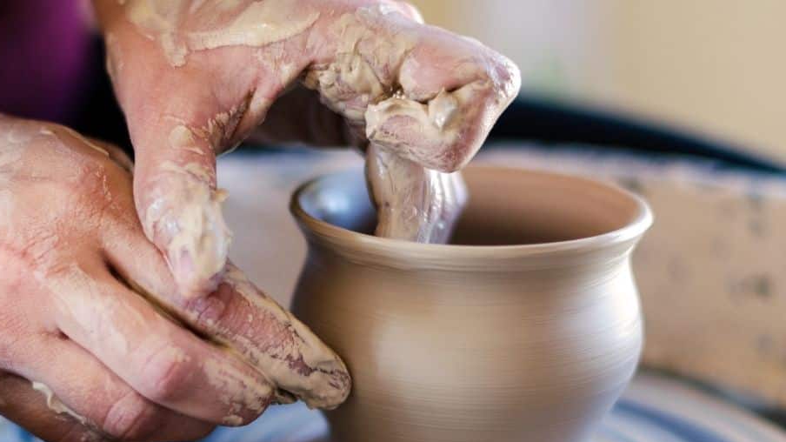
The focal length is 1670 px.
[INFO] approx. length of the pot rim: 0.112 meters
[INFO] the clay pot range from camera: 0.550 meters
